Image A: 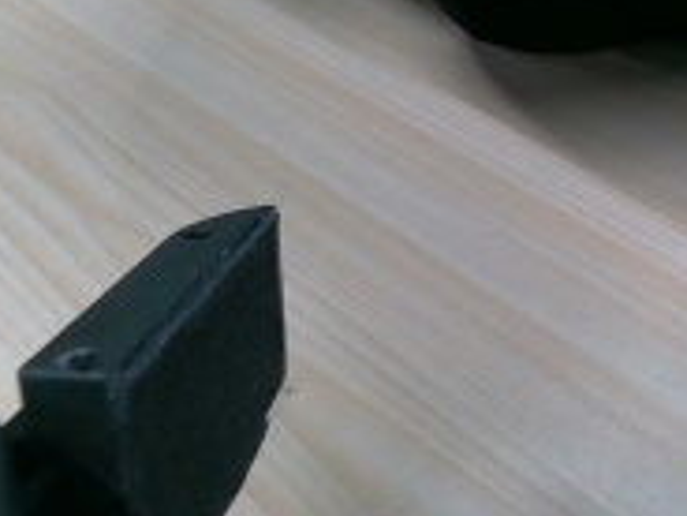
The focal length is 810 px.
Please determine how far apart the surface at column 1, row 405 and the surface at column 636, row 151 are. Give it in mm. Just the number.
140

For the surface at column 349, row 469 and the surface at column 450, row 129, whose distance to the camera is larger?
surface at column 450, row 129

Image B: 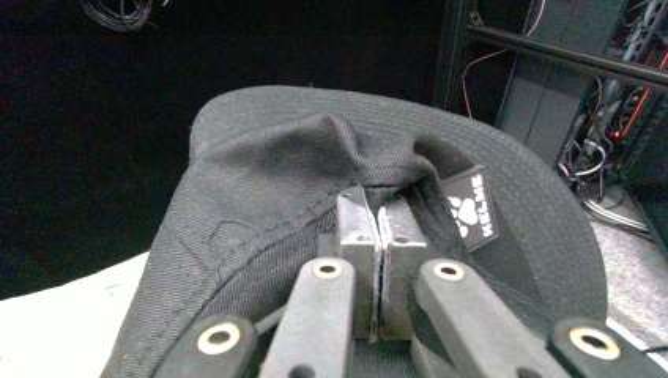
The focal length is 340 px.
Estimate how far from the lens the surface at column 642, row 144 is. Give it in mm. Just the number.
1398

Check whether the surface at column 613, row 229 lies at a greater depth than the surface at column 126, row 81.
Yes

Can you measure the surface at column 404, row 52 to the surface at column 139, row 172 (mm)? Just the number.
979

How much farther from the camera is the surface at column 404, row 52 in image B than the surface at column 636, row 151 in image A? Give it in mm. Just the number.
1060

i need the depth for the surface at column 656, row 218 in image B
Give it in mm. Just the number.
1249

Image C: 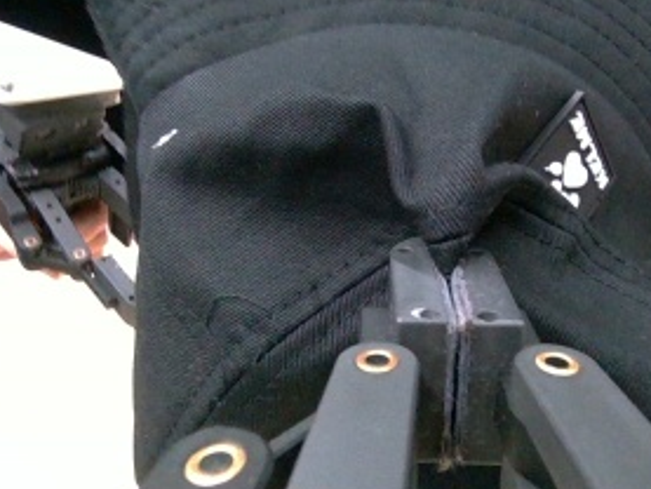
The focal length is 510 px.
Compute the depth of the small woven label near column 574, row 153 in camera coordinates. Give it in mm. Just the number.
126

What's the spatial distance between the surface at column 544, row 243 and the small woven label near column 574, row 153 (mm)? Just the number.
34

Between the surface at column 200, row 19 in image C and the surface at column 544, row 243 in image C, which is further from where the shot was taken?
surface at column 200, row 19 in image C

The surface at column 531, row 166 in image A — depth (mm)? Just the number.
184

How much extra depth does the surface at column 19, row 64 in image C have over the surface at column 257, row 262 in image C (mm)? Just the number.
172

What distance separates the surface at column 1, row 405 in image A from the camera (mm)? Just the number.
163

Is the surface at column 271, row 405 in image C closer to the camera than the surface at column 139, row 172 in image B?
Yes

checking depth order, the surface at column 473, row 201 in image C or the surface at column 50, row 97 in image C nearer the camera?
surface at column 473, row 201 in image C

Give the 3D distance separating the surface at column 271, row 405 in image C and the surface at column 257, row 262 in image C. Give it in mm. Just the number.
27

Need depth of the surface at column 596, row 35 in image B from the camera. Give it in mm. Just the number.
966

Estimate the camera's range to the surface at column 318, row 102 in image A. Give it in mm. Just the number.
207

